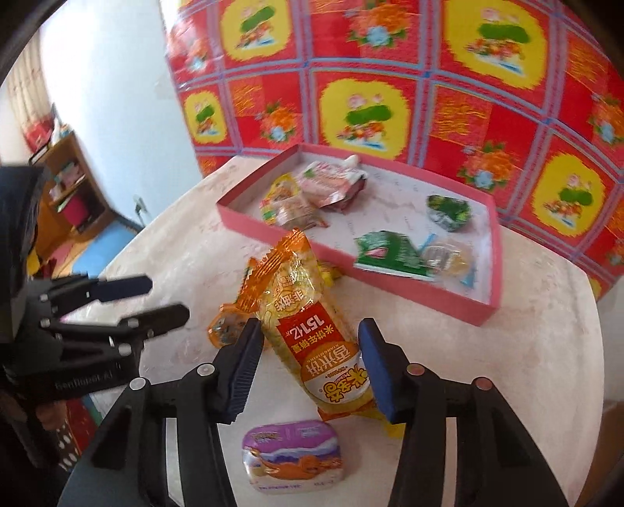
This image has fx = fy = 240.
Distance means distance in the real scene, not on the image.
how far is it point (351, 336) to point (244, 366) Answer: 5.2 centimetres
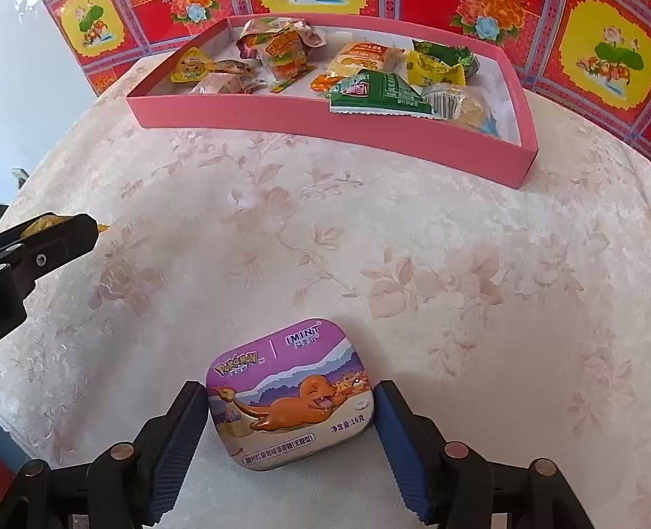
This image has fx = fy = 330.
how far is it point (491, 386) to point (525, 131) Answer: 15.2 centimetres
